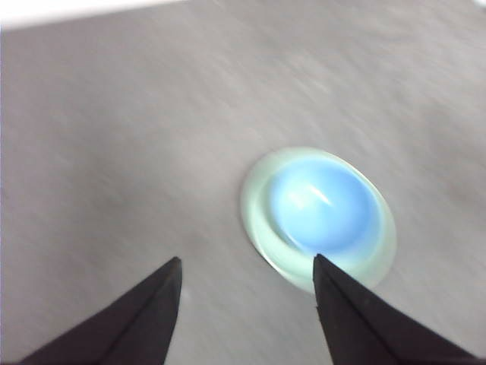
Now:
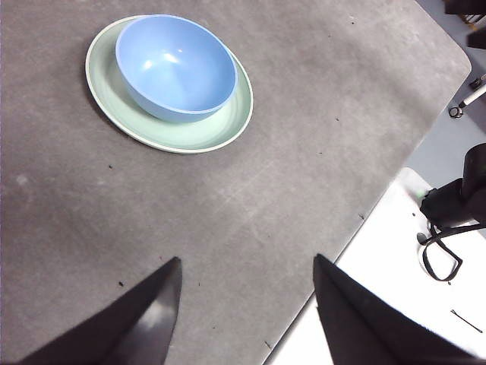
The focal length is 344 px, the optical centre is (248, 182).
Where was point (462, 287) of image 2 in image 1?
out of view
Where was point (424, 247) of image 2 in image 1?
out of view
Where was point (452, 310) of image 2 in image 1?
out of view
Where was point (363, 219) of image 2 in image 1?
out of view
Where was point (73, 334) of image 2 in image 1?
on the gripper
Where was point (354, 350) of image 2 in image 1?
on the gripper
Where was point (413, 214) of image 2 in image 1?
out of view
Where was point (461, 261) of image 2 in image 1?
out of view
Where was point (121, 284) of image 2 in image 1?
out of view
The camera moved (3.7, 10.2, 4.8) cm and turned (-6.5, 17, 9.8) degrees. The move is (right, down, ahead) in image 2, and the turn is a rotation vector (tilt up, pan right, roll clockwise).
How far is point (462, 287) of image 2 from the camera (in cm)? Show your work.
Match in image 1: out of view, so can't triangulate
Depth by eye ≈ 49.0 cm
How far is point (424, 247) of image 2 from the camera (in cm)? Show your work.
Match in image 1: out of view, so can't triangulate
Depth by eye ≈ 49.4 cm
